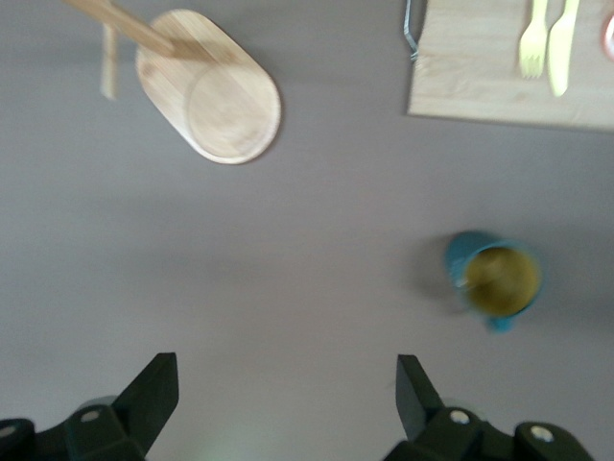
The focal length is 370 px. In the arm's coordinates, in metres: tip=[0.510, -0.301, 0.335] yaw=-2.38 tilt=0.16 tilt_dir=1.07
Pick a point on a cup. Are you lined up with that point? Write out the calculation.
Cup: pixel (495, 276)
Spot straight below the gripper: (341, 246)
Error right in the image ≈ 0.192 m
Error up in the image ≈ -0.034 m
Image right, in the arm's axes = (cos(yaw), sin(yaw)) = (cos(-2.38), sin(-2.38)) = (-0.724, -0.690)
Image up, in the arm's axes = (-sin(yaw), cos(yaw)) = (0.690, -0.724)
Move = error right × image right + error up × image up = 0.192 × (-0.724, -0.690) + (-0.034) × (0.690, -0.724) = (-0.162, -0.108) m
Goal = tip + move = (0.510, -0.301) + (-0.162, -0.108) = (0.348, -0.409) m
Length of the move = √((-0.162)² + (-0.108)²) = 0.195 m
Lined up (within 0.02 m)? 0.195 ≥ 0.02, so no
